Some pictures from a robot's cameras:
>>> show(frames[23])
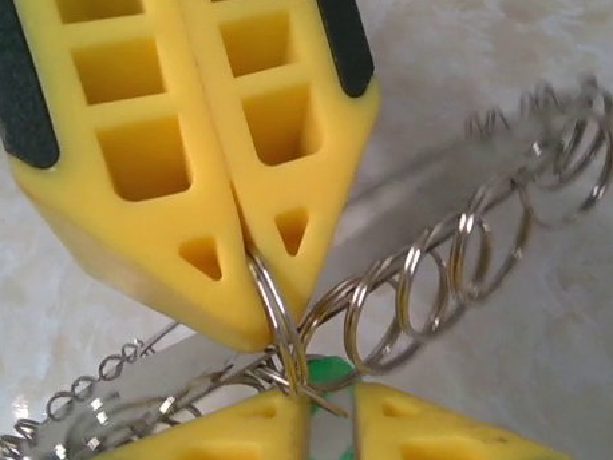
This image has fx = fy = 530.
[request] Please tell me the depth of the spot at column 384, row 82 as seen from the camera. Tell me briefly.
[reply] Estimated at 37.1 cm.
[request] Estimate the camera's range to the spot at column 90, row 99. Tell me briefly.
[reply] It's roughly 7.4 cm from the lens.
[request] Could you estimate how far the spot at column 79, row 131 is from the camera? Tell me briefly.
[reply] Somewhere near 6.7 cm.
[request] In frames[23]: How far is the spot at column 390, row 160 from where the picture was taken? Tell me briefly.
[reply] I'd say 32.9 cm.
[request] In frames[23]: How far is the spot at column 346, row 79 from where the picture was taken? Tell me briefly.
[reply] Looks like 7.7 cm.
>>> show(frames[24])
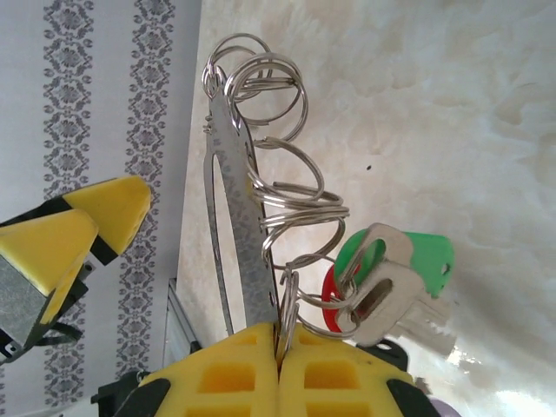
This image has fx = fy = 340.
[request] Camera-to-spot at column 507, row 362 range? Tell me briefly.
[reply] 16.2 cm, roughly.
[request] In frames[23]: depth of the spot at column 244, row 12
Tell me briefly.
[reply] Close to 7.3 cm.
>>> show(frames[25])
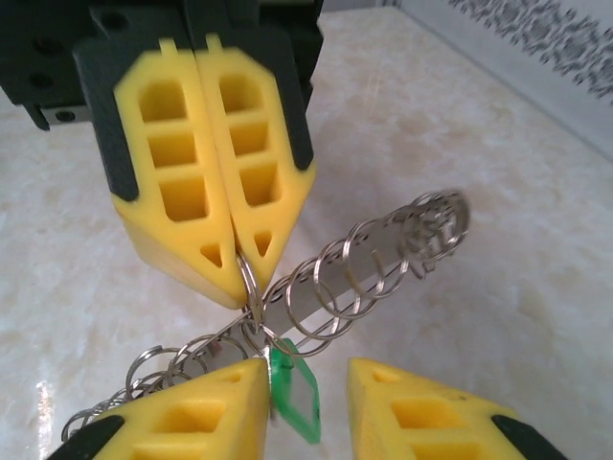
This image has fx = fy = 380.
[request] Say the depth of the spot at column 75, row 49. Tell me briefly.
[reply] 8.6 cm or so.
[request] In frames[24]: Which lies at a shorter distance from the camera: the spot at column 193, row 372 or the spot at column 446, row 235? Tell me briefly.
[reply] Should be the spot at column 193, row 372.
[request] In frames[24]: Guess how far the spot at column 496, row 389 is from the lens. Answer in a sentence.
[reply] The camera is 16.6 cm from the spot at column 496, row 389.
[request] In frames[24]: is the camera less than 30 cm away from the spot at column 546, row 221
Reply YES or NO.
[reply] YES
